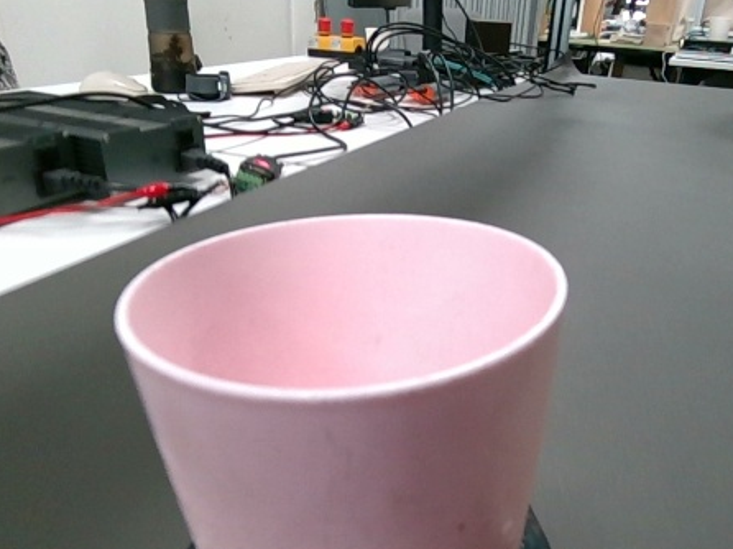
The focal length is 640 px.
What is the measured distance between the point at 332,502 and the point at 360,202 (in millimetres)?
492

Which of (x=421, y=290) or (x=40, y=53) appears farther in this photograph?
(x=40, y=53)

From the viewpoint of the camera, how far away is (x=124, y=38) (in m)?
2.53

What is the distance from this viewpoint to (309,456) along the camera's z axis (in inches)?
2.95

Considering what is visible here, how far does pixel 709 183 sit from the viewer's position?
2.152 feet

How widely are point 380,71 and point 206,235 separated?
85.4 centimetres

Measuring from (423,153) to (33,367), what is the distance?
1.706 feet

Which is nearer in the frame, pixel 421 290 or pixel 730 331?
pixel 421 290

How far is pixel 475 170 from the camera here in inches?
26.91

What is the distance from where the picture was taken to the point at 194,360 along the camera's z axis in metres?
0.12

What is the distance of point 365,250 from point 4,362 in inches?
10.08

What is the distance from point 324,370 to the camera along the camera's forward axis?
140 mm

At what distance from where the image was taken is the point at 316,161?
0.72 metres

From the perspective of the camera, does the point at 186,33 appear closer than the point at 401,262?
No

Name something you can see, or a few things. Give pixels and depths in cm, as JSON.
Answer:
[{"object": "pink cup", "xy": [347, 444], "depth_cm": 7.4}]

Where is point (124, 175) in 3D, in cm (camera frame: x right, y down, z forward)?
(-20.4, -8.3, 56.1)

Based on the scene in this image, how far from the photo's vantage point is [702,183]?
2.149 feet

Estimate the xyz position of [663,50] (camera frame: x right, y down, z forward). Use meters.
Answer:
(1.278, -0.966, 2.702)
